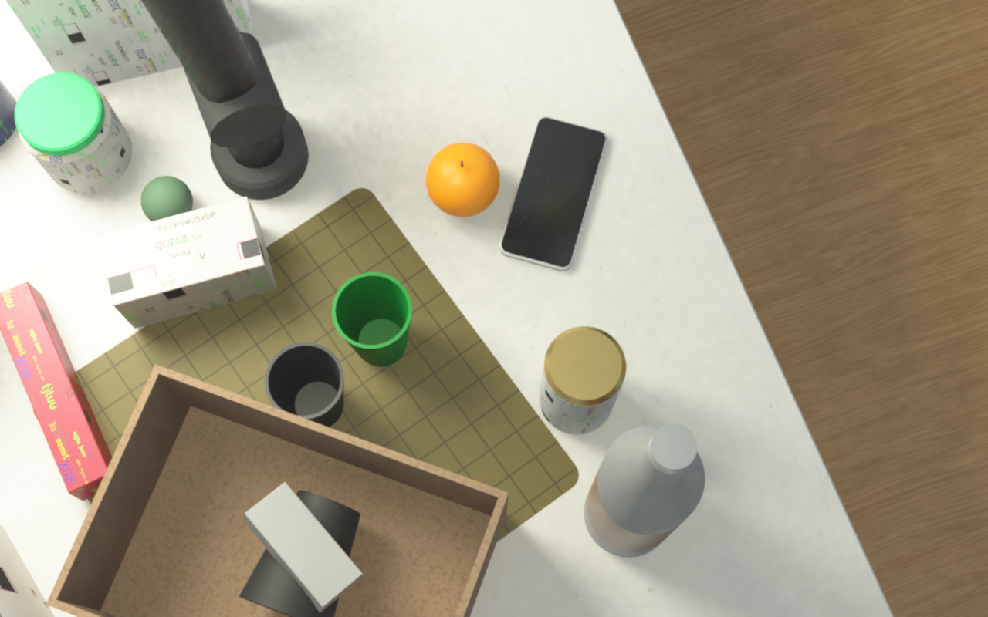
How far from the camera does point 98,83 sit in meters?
1.250

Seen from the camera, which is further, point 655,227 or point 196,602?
point 655,227

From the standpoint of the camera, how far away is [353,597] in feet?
3.653

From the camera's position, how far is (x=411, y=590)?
1.115 meters

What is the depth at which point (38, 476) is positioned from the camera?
1.146 m

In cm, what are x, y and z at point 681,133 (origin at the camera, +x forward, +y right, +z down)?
(194.7, 27.8, -25.9)

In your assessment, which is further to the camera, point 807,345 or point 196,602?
point 807,345

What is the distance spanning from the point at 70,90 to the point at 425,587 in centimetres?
52.8

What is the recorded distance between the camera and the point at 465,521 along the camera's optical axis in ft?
3.714

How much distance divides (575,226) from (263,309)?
29.3 centimetres

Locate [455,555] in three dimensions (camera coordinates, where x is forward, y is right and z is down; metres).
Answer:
(1.124, -0.033, 0.211)

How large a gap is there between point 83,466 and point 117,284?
0.511 feet

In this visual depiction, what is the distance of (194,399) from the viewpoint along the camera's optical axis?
1111 millimetres

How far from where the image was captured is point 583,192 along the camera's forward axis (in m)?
1.216

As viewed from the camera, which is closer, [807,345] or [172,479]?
[172,479]

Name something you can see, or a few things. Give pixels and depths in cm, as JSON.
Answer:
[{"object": "bottle", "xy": [644, 489], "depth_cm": 91.5}, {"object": "ball", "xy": [166, 198], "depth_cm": 117.3}]

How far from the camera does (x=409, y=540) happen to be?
1.127 meters

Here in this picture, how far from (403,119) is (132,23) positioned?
0.258 meters
